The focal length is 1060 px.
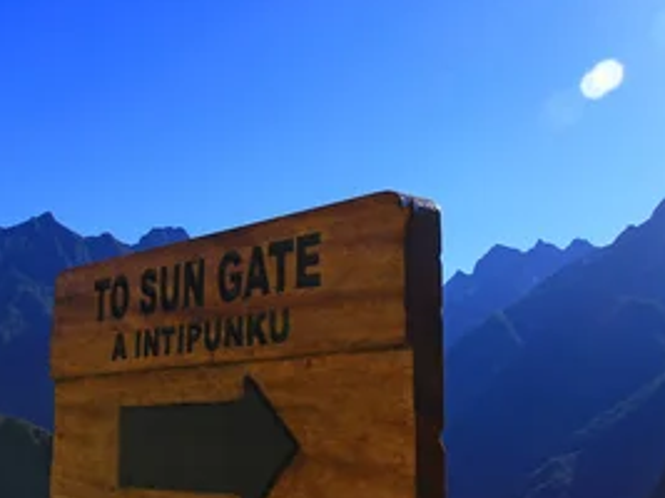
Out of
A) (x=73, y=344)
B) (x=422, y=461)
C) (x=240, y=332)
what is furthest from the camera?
(x=73, y=344)

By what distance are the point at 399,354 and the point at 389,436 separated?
165 mm

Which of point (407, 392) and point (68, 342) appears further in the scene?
point (68, 342)

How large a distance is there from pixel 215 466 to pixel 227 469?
36mm

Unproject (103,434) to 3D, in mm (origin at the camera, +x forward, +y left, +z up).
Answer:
(2896, 617, -503)

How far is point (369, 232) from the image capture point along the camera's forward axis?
2.24 m

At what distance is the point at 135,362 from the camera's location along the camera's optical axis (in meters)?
2.80

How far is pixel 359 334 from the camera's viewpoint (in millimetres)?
2214

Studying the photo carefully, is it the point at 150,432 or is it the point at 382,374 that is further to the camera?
the point at 150,432

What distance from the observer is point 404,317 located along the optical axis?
2134 millimetres

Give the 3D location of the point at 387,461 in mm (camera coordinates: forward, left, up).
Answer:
(2119, -110, -427)

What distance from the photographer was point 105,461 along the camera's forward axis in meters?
2.86

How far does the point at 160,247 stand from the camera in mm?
2710

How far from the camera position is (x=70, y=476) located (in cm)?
299

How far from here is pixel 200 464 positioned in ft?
8.29

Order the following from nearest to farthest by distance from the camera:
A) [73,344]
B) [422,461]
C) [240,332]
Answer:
[422,461], [240,332], [73,344]

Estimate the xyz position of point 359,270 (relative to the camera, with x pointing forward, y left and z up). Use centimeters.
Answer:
(224, -6, -5)

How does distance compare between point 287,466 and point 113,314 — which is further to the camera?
point 113,314

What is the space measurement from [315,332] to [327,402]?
15 centimetres

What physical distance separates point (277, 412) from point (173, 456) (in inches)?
15.3

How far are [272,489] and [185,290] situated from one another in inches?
23.2

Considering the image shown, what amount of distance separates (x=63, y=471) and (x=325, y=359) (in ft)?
3.70

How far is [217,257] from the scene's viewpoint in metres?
2.61
